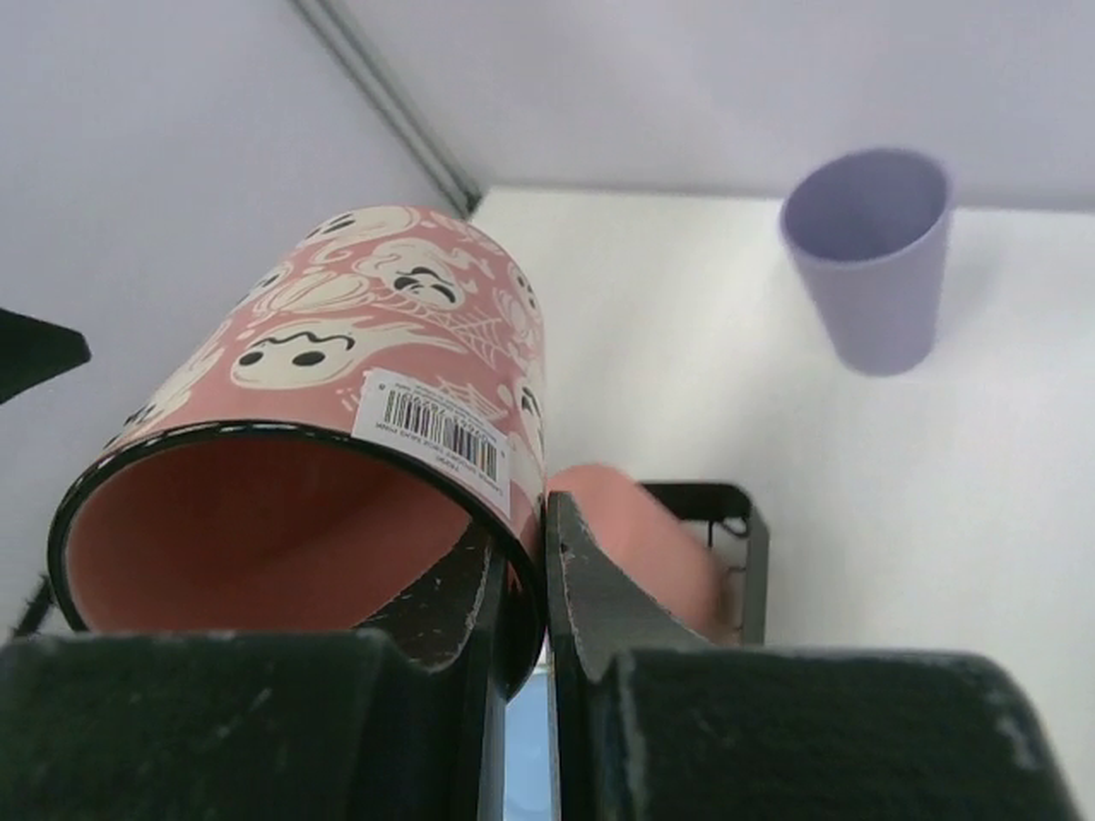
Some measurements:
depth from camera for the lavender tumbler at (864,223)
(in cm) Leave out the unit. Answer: 40.9
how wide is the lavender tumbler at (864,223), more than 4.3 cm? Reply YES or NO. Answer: YES
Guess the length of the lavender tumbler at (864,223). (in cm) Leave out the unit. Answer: 13.8
